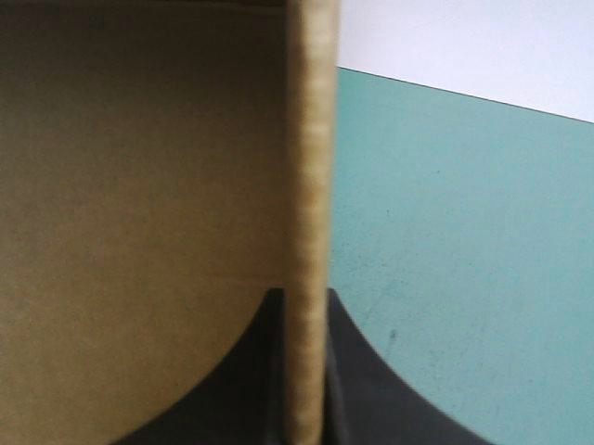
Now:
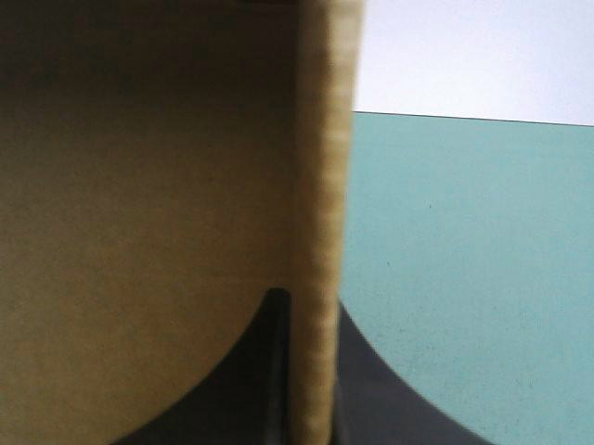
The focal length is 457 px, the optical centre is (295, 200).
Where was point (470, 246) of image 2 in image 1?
[453, 208]
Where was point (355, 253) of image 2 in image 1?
[351, 197]
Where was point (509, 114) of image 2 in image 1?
[526, 102]
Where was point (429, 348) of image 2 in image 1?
[393, 281]
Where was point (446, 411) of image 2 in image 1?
[393, 329]
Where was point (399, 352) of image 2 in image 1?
[367, 279]
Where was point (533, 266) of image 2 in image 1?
[504, 235]
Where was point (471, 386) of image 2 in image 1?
[419, 316]
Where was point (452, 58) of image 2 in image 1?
[480, 42]
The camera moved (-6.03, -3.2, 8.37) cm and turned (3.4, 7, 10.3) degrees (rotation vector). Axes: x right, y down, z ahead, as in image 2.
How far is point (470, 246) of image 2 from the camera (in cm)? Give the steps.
Same point in image 1: (453, 208)
Lens distortion: small
Without the rotation = (453, 208) rotated by (-3.4, -7, -10.3) degrees = (394, 212)
Disparity in x = 394 - 470 = -76 px
Pixels from centre = 394 - 295 = 99 px
Depth = (focal length * move right - pixels from centre * move ahead) / disparity = (457 * (-6.03) - 99 * 8.37) / (-76) = (-2755.71 - 828.63) / (-76) = -3584.34 / (-76) = 47.2 cm
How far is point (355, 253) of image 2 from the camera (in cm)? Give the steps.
Same point in image 1: (351, 197)
Lens distortion: small
Without the rotation = (351, 197) rotated by (-3.4, -7, -10.3) degrees = (296, 219)
Disparity in x = 296 - 355 = -59 px
Pixels from centre = 296 - 295 = 1 px
Depth = (focal length * move right - pixels from centre * move ahead) / disparity = (457 * (-6.03) - 1 * 8.37) / (-59) = (-2755.71 - 8.37) / (-59) = -2764.08 / (-59) = 46.8 cm
